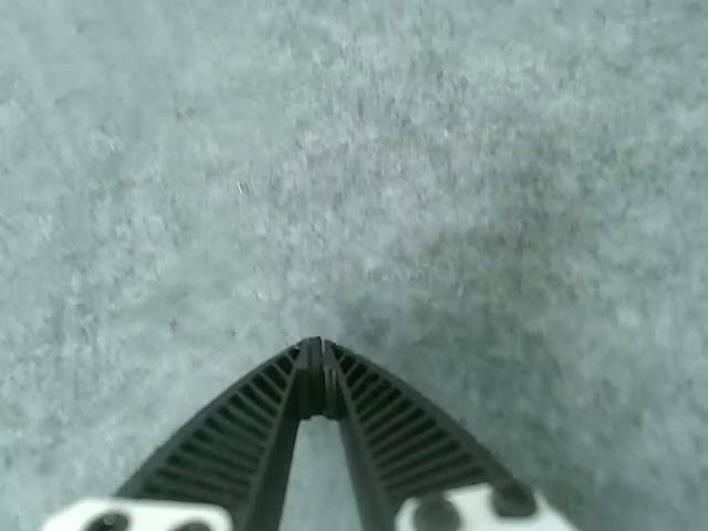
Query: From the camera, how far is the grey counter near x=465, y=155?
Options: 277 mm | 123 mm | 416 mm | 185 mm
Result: 185 mm
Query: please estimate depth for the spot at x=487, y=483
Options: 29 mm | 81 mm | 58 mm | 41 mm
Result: 81 mm
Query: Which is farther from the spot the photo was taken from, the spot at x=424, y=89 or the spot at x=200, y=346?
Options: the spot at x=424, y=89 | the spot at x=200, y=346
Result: the spot at x=424, y=89
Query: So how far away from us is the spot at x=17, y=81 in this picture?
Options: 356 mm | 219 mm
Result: 219 mm
